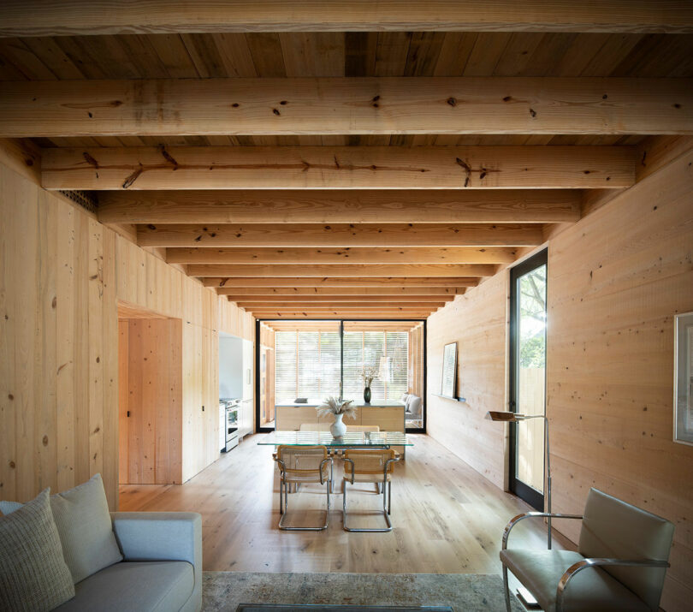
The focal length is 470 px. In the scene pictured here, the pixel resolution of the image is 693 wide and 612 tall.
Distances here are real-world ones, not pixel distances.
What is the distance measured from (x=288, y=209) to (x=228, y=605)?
2.72 m

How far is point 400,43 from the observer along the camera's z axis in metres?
2.04

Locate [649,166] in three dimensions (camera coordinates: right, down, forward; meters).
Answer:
(1.89, -0.87, 2.93)

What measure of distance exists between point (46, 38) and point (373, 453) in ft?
12.5

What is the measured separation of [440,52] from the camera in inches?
82.7

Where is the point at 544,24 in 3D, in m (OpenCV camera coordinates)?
(0.69, -0.98, 1.64)

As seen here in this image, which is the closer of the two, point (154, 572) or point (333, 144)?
point (154, 572)

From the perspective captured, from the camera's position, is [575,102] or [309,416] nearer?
[575,102]

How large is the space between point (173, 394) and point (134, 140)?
11.7 ft

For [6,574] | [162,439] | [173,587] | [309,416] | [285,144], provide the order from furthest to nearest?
[309,416]
[162,439]
[285,144]
[173,587]
[6,574]

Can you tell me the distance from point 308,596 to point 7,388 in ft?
7.20

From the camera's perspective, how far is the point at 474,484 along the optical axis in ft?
18.9

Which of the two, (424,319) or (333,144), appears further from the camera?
(424,319)

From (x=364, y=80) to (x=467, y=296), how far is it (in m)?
5.34

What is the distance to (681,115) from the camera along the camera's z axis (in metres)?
2.30

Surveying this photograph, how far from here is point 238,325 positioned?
8625 mm

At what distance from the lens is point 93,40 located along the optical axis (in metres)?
2.03

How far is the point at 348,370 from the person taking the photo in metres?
10.4

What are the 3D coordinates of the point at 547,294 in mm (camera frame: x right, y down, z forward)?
(1892, -113, 4422)

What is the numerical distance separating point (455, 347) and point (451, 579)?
4860 millimetres

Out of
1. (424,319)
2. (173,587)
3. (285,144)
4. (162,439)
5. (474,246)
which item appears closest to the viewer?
(173,587)

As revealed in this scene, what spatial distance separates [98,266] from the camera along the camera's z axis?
3.86 metres

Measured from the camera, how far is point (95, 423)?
3719 millimetres
